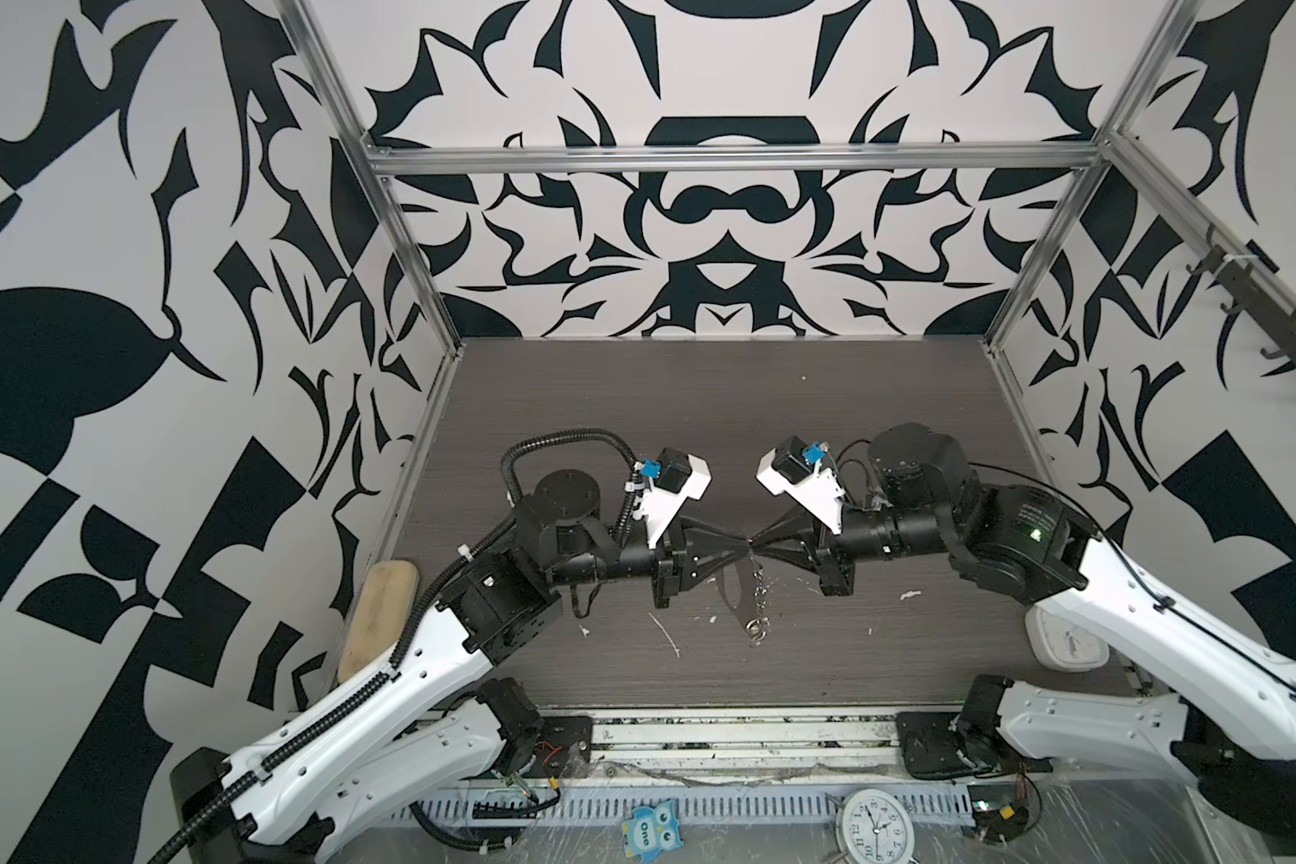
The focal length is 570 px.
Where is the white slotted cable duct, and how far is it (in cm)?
(697, 805), 71.4 cm
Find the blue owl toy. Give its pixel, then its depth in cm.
(653, 831), 67.9 cm
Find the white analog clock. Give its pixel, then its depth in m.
(873, 825), 0.667 m
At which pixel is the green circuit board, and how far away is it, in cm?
(1000, 811), 71.0 cm
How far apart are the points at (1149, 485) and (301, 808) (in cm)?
106.5
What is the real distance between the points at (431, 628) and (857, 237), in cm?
95.0
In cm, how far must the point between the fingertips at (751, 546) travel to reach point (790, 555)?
4.3
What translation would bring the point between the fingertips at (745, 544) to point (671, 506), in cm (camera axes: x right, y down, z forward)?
-7.4, -5.2, -6.4
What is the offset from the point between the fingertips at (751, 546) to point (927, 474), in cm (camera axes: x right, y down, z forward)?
12.8, -9.4, -14.2
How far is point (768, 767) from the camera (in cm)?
74.1
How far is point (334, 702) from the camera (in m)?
0.438
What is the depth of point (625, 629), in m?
0.852
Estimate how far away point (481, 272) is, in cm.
114.7
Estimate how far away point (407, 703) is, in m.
0.444
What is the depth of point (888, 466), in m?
0.464
